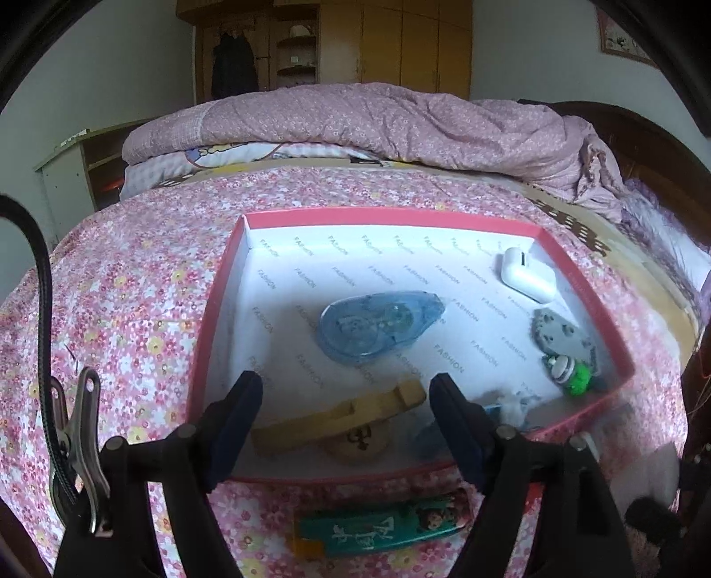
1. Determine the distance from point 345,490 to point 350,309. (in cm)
9.6
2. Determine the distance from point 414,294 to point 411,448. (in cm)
9.1
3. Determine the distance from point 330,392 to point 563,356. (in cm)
15.5
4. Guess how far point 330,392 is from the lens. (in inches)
5.3
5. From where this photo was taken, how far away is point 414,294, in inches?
6.5
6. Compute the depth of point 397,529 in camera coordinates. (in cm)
8.4
